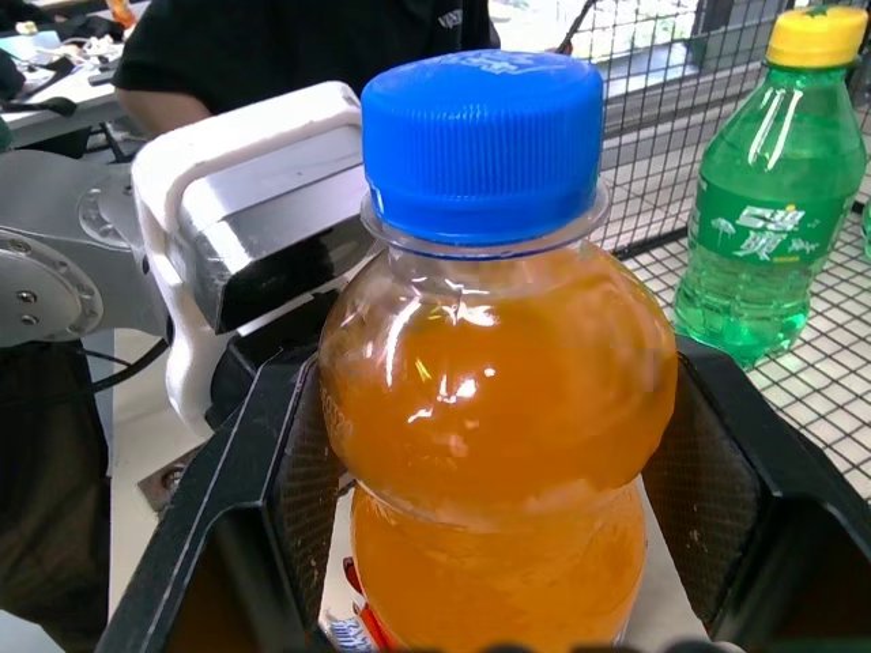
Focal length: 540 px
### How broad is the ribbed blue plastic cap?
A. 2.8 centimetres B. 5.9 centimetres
A

